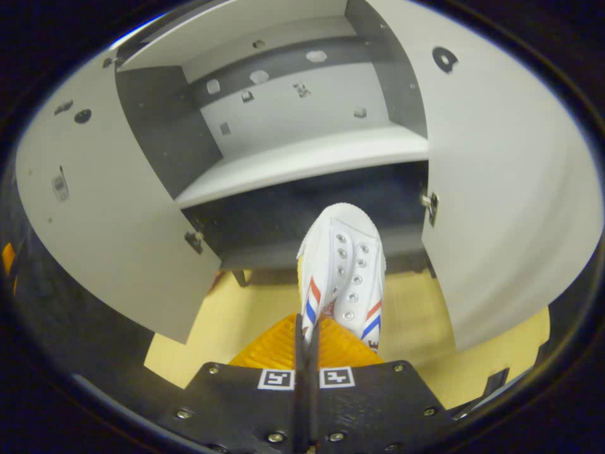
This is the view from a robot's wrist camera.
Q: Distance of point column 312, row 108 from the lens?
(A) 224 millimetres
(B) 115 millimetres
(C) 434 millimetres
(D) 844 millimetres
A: (C)
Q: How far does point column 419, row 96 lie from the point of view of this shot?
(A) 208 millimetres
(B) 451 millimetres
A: (A)
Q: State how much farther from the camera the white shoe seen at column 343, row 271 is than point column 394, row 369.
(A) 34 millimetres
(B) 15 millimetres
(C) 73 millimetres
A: (C)
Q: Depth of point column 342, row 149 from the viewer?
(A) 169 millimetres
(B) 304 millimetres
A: (B)
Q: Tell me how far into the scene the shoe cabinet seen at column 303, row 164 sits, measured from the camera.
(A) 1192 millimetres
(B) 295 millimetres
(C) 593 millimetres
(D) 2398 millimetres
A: (B)
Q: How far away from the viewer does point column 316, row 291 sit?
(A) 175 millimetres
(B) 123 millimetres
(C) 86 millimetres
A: (B)
